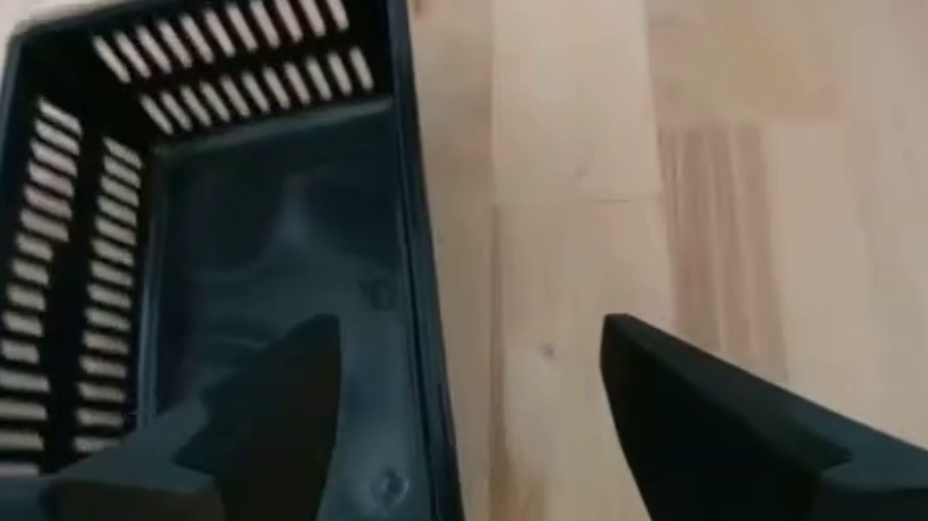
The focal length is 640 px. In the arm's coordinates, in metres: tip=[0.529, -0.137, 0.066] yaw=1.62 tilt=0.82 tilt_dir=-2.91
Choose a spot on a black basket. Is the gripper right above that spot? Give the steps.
Black basket: at (204, 194)
Going straight down, the gripper lands at: (500, 411)
Gap right in the picture ~ -0.091 m
Gap up in the picture ~ 0.073 m
Picture right, in the arm's axes = (cos(yaw), sin(yaw)) = (cos(1.62), sin(1.62)) = (-0.049, 0.999)
Picture up, in the arm's axes = (-sin(yaw), cos(yaw)) = (-0.999, -0.049)
Move = gap right * picture right + gap up * picture up = -0.091 * (-0.049, 0.999) + 0.073 * (-0.999, -0.049) = (-0.068, -0.094) m
Goal = tip + move = (0.529, -0.137) + (-0.068, -0.094) = (0.461, -0.231) m
Distance to move = sqrt((-0.068)**2 + (-0.094)**2) = 0.116 m
Lined up (within 0.02 m)? 0.116 >= 0.02, so no
